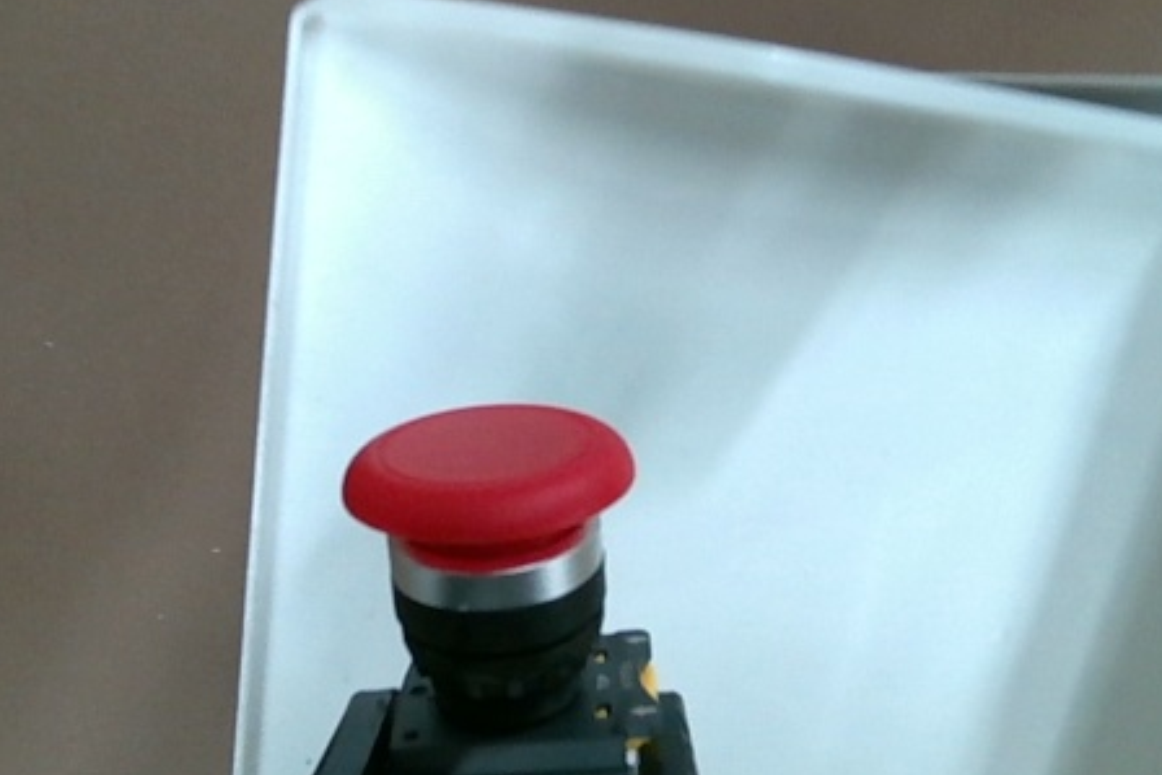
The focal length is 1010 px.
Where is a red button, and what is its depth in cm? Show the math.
Location: (491, 488)
Opposite edges: (352, 512), (630, 461)
Apparent size = √((630 - 352)² + (512 - 461)²) = 283 px
Real size ≈ 3.9 cm
Distance from the camera = focal length · real size / apparent size = 1010 · 3.9 / 283 = 13.9 cm
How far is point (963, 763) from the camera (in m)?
0.272
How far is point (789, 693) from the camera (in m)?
0.263
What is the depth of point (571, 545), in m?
0.137
